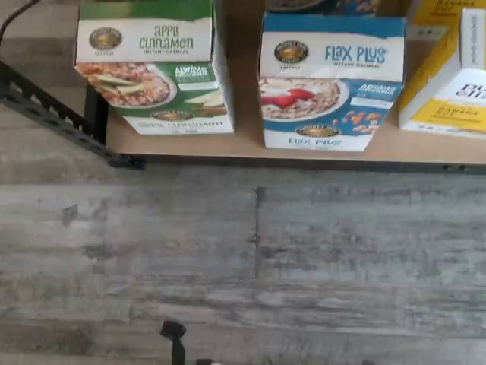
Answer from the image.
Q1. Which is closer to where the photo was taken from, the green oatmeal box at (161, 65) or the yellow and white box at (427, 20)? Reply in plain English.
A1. Pretty sure it's the green oatmeal box.

